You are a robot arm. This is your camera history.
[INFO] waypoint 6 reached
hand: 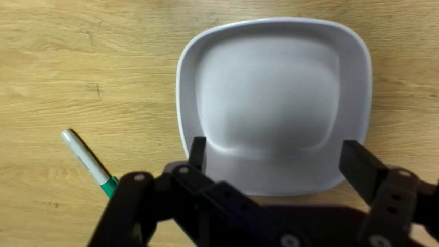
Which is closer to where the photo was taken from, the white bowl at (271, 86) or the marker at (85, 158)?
The white bowl, it seems.

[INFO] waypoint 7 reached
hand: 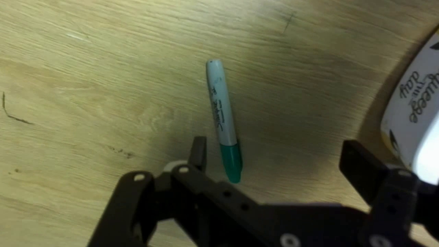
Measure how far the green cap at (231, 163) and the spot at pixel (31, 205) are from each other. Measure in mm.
The distance is about 260 mm.

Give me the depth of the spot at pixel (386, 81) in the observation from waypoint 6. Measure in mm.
276 mm.

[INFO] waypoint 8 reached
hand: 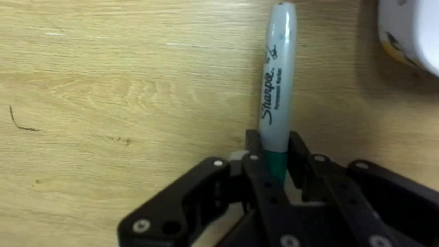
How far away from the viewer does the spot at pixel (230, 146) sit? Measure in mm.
About 278 mm.

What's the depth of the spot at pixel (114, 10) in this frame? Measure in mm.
Around 240 mm.

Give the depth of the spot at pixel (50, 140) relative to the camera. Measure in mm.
Roughly 294 mm.

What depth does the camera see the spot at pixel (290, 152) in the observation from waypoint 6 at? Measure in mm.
Approximately 317 mm.

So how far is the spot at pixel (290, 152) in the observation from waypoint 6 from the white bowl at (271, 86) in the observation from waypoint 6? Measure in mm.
Close to 89 mm.

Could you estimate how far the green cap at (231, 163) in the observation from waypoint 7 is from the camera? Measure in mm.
Around 270 mm.

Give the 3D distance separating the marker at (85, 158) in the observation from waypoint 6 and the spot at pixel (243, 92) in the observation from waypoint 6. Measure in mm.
The distance is about 228 mm.

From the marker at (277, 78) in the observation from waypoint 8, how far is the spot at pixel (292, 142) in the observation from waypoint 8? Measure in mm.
About 39 mm, straight-line.

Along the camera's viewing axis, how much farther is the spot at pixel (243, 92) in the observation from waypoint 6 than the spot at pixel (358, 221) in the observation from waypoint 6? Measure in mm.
My estimate is 206 mm.

